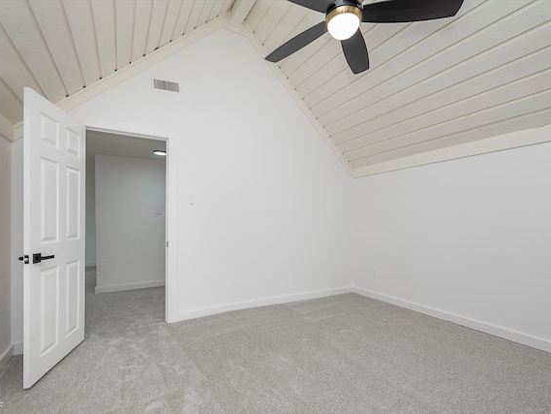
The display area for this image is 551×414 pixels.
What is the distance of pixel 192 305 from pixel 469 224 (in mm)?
3075

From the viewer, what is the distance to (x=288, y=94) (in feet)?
12.1

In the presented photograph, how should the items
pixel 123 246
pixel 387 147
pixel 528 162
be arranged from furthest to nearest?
pixel 123 246 > pixel 387 147 > pixel 528 162

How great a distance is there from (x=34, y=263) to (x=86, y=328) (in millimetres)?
1280

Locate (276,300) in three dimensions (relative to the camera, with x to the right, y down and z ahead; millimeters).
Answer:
(10, 1199, 3541)

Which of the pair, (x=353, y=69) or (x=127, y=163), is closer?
(x=353, y=69)

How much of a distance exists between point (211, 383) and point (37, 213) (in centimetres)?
165

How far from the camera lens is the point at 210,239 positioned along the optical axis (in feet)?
10.3

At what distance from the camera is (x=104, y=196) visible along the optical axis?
14.1ft

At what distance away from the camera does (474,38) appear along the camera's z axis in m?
2.09

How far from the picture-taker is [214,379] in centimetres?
190

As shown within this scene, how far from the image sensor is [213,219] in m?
3.15

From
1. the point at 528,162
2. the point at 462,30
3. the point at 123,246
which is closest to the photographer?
the point at 462,30

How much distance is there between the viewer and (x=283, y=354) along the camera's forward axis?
225cm

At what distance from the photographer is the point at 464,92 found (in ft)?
8.10

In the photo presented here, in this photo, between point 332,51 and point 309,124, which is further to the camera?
point 309,124

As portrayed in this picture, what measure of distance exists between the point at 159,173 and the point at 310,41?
352 cm

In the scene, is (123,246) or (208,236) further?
(123,246)

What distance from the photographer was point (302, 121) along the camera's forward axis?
380cm

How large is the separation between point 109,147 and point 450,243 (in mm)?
4497

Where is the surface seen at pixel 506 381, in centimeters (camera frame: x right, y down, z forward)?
(159, 120, 190)

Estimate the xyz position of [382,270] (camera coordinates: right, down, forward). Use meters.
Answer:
(1.46, 0.88, 3.78)

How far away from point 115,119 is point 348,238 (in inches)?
131
